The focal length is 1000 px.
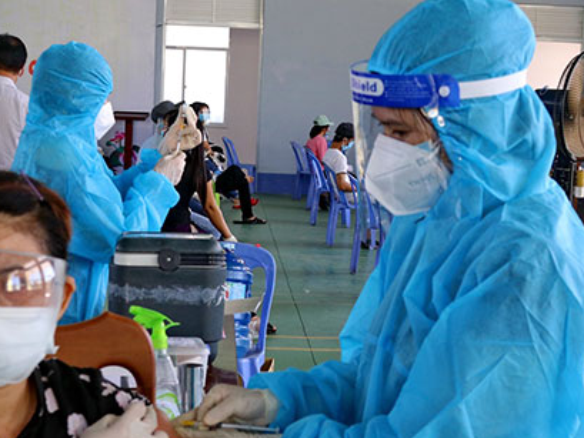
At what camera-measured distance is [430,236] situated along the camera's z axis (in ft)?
4.46

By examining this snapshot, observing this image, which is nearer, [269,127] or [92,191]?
[92,191]

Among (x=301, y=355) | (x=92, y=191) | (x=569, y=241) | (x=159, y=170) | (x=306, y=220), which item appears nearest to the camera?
(x=569, y=241)

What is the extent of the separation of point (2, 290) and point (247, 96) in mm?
13802

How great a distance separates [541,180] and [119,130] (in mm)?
11238

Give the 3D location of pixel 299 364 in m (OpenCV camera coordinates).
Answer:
(0.03, 0.66, 4.52)

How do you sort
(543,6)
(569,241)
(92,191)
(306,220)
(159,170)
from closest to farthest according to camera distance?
(569,241), (92,191), (159,170), (306,220), (543,6)

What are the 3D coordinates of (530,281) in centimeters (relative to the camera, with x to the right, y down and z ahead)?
(29, 8, 121)

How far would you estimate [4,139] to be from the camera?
14.3 feet

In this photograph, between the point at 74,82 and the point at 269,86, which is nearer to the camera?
the point at 74,82

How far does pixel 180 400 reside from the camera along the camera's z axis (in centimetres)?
172

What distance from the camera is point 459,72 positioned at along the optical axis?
1.30 m

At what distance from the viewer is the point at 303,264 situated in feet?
24.1

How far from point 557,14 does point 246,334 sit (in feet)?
33.4

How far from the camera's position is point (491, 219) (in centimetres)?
129

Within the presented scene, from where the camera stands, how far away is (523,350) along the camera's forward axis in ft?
3.91

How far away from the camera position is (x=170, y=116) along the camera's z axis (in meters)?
4.90

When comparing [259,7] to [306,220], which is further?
[259,7]

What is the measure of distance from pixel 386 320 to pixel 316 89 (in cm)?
1109

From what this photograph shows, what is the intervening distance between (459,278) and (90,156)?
1719mm

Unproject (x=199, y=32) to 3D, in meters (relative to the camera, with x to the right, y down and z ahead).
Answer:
(-1.36, -2.74, 14.57)

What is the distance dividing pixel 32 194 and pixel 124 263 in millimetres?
900

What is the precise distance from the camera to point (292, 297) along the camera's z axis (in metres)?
6.14
